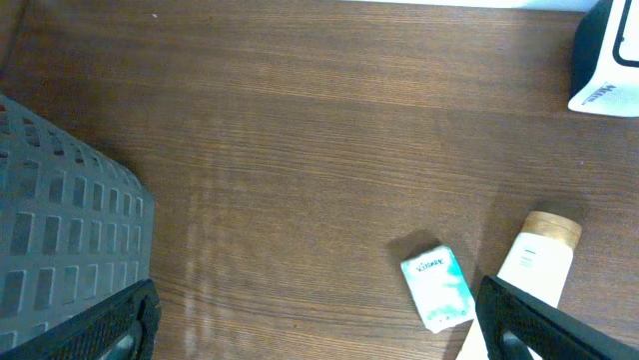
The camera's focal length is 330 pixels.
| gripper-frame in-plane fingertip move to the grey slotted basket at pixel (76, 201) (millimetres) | left 197, down 57 |
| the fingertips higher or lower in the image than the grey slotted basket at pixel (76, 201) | lower |
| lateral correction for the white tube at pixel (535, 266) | right |
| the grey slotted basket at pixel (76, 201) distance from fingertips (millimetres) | 256 |
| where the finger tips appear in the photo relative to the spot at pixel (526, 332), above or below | above |
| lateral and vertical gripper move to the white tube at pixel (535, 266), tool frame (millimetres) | right 213, down 144 |
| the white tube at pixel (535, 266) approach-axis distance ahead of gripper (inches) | 7.0 |
